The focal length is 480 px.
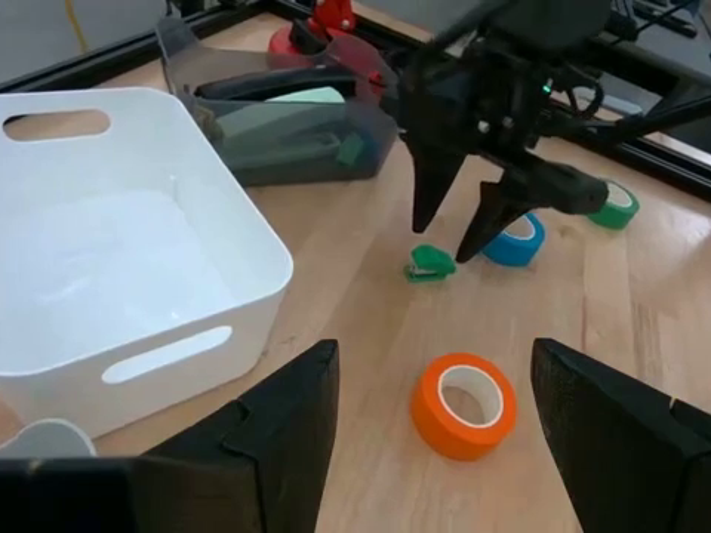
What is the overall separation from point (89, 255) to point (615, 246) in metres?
0.475

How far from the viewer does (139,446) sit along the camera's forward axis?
25.6 cm

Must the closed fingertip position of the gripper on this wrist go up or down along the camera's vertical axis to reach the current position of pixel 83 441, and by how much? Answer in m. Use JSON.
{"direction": "down", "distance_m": 0.041}

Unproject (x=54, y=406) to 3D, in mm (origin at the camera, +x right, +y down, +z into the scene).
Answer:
(-126, 59, 208)

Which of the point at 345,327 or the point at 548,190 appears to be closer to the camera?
the point at 548,190

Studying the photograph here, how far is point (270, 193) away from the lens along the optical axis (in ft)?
1.372

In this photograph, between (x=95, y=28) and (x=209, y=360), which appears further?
(x=95, y=28)

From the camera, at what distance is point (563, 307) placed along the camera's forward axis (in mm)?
401

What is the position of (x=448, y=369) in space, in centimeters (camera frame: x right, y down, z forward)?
(6.0, 6.6, 30.2)

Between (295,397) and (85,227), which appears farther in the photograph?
(85,227)

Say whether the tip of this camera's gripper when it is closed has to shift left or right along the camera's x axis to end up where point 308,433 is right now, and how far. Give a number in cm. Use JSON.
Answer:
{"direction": "left", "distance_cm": 2.6}

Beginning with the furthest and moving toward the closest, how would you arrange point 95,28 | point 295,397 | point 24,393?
point 95,28
point 24,393
point 295,397

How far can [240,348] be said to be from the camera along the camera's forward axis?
0.261 metres

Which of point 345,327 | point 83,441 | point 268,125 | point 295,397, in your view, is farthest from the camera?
point 268,125

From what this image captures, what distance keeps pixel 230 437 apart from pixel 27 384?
0.543 ft

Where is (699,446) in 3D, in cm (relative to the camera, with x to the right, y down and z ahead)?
(4.4, 2.3, 5.7)

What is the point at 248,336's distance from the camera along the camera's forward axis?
10.08 inches

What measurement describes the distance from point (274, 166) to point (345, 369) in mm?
186

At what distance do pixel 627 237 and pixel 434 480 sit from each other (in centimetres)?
37.2

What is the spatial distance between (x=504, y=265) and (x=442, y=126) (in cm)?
16.6

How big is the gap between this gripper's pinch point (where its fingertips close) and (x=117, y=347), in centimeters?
14.5

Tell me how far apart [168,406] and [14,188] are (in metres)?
0.183

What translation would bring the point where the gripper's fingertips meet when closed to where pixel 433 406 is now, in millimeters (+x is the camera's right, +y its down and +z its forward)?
(29, 63, 173)

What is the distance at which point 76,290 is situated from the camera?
1.012 ft

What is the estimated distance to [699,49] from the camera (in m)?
0.926

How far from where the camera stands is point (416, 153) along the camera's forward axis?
0.358 metres

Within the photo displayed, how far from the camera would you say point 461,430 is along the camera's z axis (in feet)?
0.900
